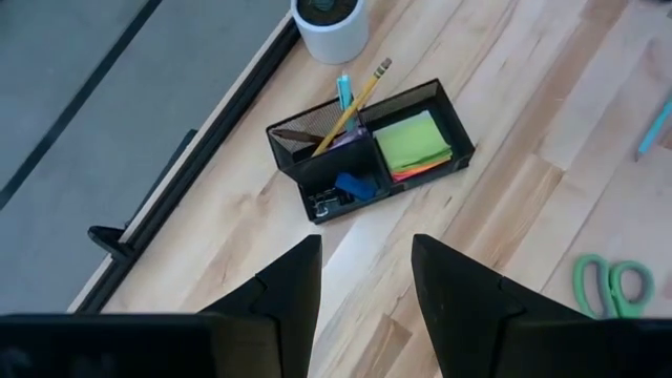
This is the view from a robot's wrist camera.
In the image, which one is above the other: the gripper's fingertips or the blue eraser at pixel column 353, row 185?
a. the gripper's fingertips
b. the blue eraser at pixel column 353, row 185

b.

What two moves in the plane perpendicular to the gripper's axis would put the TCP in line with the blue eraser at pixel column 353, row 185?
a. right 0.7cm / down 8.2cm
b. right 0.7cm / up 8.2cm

a.

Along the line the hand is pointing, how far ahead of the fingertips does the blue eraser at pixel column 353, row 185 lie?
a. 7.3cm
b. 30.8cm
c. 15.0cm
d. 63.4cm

b.

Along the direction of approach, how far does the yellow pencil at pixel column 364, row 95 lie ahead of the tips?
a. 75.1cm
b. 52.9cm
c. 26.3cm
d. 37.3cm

c.

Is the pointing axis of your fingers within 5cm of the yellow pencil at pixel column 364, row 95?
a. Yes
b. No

a.

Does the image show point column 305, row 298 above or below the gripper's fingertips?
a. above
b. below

b.

